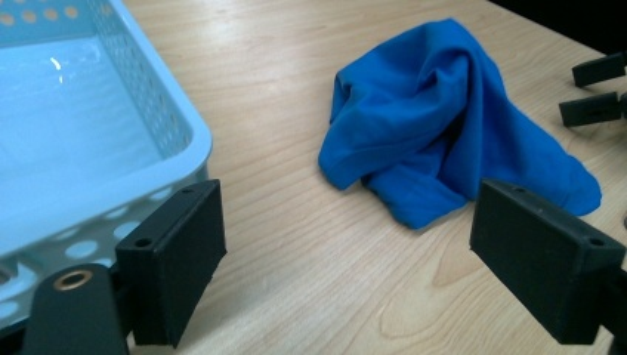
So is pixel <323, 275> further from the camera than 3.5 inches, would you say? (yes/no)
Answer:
Yes.
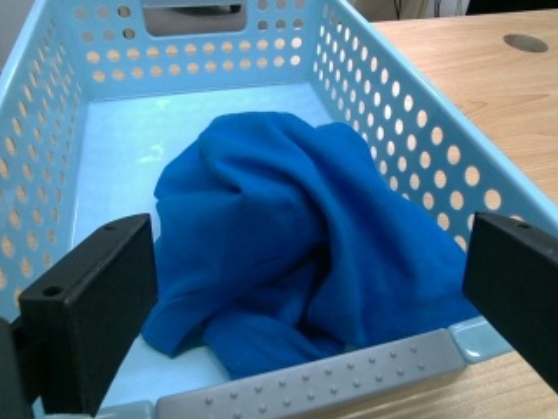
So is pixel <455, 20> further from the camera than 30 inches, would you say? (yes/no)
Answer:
No.
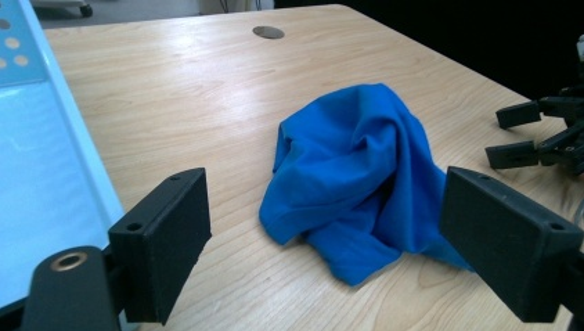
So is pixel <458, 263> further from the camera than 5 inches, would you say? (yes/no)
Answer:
Yes.
